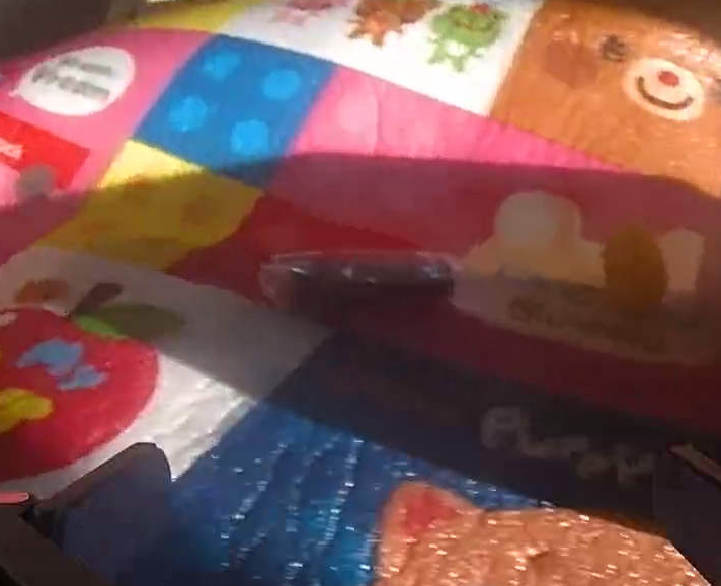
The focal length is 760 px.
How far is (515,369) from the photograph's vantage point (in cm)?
30.2

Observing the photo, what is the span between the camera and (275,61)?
0.462 metres

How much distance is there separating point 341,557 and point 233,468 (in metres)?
0.051

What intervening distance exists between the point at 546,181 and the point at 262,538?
281mm

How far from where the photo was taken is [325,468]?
0.246 meters

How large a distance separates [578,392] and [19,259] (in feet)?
0.949

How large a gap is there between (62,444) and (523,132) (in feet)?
1.021

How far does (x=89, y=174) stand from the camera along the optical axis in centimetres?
43.7

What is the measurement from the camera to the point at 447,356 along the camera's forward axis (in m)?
0.308

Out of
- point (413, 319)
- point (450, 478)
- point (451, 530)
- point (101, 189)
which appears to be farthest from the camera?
point (101, 189)

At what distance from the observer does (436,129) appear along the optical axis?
438mm

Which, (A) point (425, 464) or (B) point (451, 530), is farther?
(A) point (425, 464)

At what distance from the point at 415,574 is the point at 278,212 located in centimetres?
25.2

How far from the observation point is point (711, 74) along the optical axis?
0.435 metres

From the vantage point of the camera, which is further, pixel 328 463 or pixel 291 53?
pixel 291 53

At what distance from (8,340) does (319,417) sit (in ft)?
0.464

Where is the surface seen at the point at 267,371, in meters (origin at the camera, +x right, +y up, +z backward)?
(-0.036, -0.031, -0.292)

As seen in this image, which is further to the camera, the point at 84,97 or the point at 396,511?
the point at 84,97

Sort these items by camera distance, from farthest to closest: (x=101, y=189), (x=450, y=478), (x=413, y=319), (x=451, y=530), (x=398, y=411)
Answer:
1. (x=101, y=189)
2. (x=413, y=319)
3. (x=398, y=411)
4. (x=450, y=478)
5. (x=451, y=530)

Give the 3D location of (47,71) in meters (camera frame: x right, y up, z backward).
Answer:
(-0.218, 0.150, -0.477)

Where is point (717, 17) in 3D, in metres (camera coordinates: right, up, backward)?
(0.249, 0.193, -0.465)

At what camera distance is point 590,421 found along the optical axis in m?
0.272

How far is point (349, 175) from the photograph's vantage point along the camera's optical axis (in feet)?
1.409
